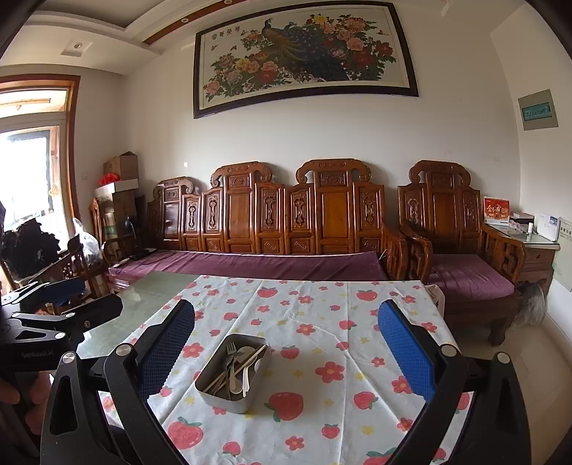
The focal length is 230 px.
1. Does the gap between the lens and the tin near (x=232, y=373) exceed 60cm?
No
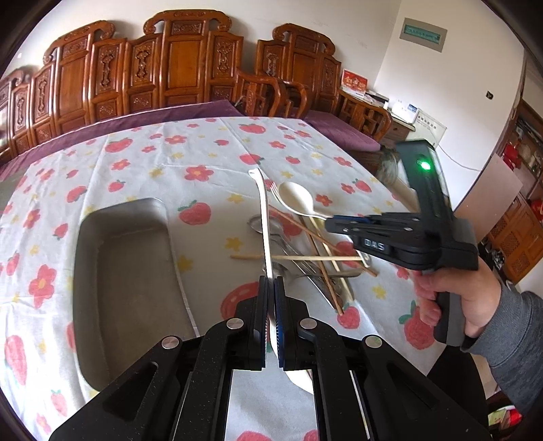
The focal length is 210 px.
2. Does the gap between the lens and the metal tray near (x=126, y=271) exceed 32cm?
No
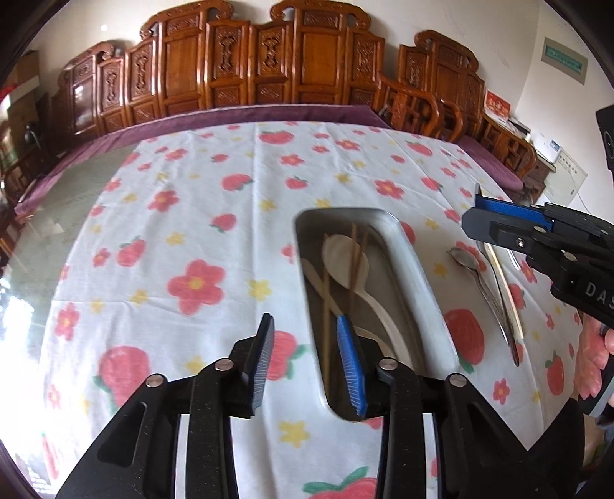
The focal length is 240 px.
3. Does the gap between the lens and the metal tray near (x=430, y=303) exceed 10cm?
Yes
